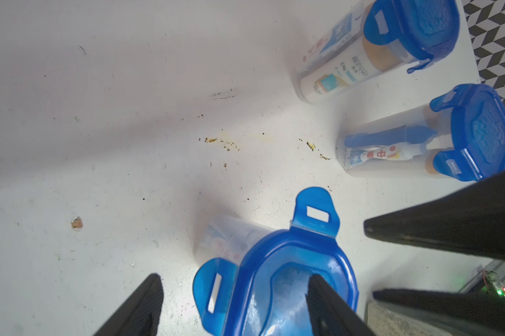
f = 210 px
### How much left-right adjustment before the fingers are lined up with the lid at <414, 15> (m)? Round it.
0.15 to the right

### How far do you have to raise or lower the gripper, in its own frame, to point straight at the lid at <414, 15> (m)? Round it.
0.11 up

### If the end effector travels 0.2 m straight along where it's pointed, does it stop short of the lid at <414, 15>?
Nope.

